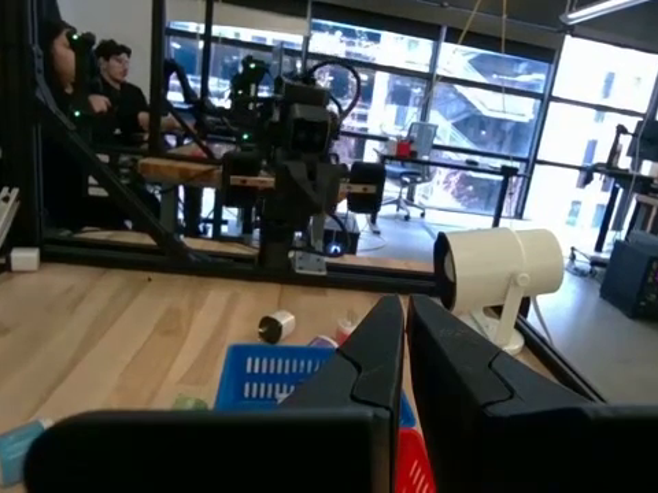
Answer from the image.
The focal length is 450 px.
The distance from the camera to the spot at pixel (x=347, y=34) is 401.7cm.
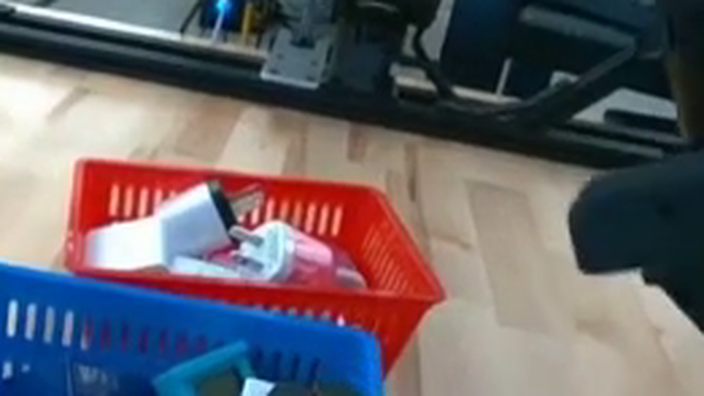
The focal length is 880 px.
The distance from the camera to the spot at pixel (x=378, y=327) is 35.9cm.
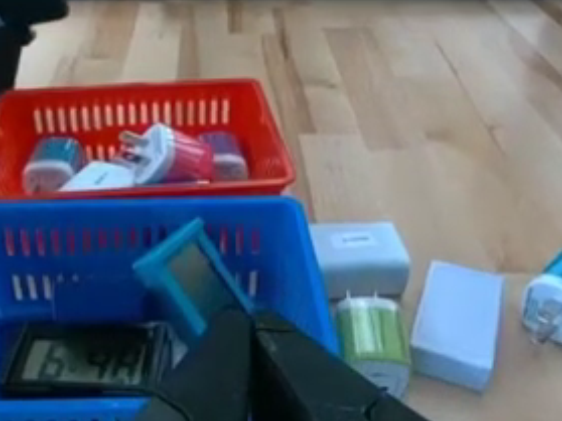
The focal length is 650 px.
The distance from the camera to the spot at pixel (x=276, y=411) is 8.3cm.
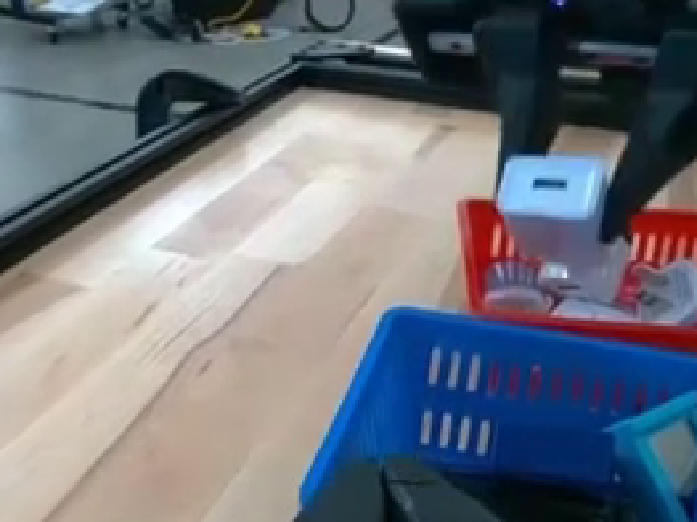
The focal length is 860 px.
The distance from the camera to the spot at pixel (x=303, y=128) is 66.9cm.
